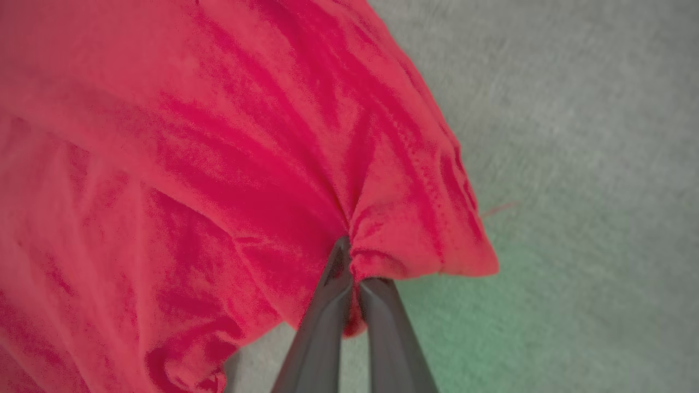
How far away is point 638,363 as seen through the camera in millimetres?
104

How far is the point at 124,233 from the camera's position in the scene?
131 mm

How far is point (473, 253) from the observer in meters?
0.10

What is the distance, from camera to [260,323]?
0.12 metres

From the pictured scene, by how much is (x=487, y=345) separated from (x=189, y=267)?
13.5 centimetres

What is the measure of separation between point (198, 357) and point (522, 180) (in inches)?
6.39

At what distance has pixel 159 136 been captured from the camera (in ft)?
0.39

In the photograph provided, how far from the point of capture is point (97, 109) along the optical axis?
125 millimetres

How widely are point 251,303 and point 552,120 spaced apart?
5.71 inches

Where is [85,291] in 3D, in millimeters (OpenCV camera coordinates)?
(-139, 51, 136)

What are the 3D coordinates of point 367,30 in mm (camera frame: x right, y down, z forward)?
(7, -63, 101)

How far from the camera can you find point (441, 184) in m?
0.10

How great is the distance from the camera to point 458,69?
10.6 cm

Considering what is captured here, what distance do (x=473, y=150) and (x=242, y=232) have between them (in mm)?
99

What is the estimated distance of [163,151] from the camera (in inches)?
4.69

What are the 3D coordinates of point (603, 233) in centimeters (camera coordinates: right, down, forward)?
(9.9, 1.5, 10.2)

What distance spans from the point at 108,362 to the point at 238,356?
74mm

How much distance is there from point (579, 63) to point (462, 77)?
0.04 m
